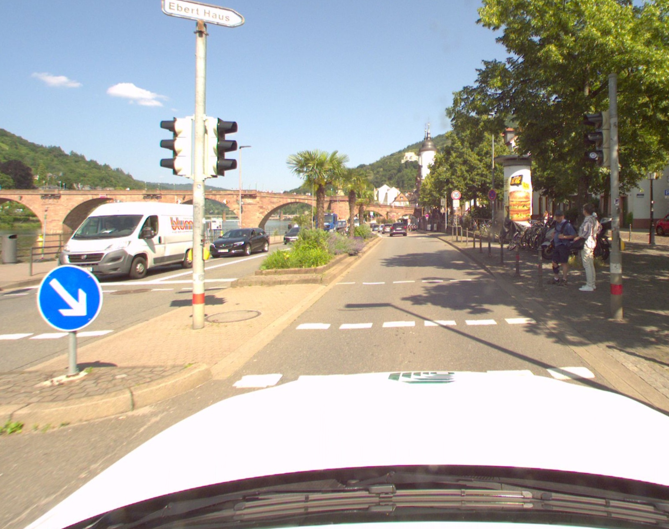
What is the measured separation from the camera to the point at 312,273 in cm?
1108

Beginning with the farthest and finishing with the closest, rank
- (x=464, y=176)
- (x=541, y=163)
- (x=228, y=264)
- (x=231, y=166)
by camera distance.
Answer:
(x=464, y=176) → (x=228, y=264) → (x=541, y=163) → (x=231, y=166)

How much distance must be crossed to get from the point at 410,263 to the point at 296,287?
5213mm

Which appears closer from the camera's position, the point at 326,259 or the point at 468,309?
the point at 468,309

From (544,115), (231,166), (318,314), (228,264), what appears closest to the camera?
(231,166)

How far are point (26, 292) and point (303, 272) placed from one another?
6.85m

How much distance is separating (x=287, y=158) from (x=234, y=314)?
31.0 ft

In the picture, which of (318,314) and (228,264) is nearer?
(318,314)

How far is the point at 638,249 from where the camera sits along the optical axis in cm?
1387

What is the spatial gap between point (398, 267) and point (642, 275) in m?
6.76

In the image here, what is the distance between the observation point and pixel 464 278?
9.80 meters

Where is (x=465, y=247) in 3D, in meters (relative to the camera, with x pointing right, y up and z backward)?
(6.10, 0.73, -18.13)

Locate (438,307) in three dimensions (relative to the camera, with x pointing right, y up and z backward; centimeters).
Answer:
(183, -74, -694)

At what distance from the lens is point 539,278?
7697mm

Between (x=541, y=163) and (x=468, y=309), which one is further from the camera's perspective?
(x=541, y=163)

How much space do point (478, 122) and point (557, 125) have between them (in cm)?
289

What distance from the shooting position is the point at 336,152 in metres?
15.3

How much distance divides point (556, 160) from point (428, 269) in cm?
486

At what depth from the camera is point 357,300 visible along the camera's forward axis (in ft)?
26.2

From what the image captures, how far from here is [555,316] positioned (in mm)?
5722

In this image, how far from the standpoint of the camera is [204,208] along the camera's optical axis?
6486mm

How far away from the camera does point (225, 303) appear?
8.49 meters

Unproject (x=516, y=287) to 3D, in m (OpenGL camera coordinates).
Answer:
(3.98, -0.52, -8.38)
